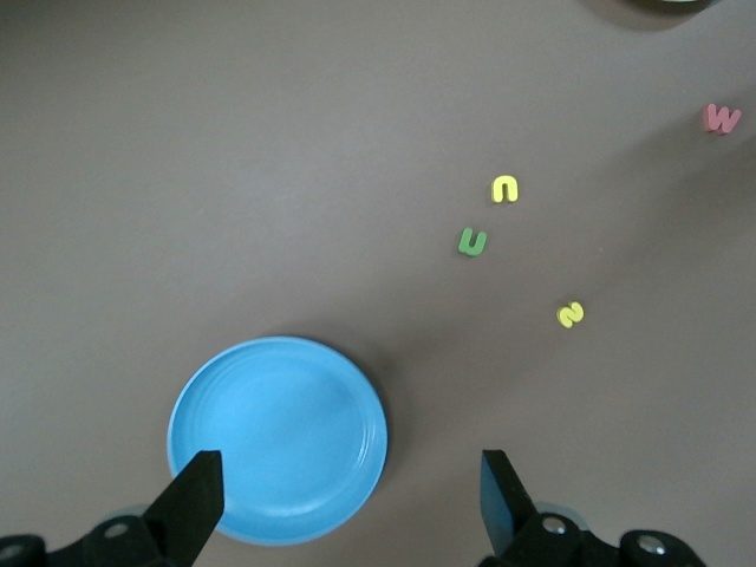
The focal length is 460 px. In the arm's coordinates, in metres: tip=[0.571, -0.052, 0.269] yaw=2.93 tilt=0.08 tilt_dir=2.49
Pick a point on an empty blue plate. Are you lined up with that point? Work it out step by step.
Empty blue plate: at (278, 437)
Spot straight below the gripper: (349, 318)
Gap right in the image ≈ -0.072 m
Gap up in the image ≈ -0.113 m
Image right, in the arm's axes = (cos(yaw), sin(yaw)) = (cos(2.93), sin(2.93)) = (-0.978, 0.210)
Image up, in the arm's axes = (-sin(yaw), cos(yaw)) = (-0.210, -0.978)
Move = gap right * image right + gap up * image up = -0.072 * (-0.978, 0.210) + (-0.113) * (-0.210, -0.978) = (0.094, 0.095) m
Target = tip + move = (0.571, -0.052) + (0.094, 0.095) = (0.665, 0.043) m
Distance to move = sqrt(0.094^2 + 0.095^2) = 0.134 m
Lined up (within 0.02 m)? 0.134 >= 0.02, so no
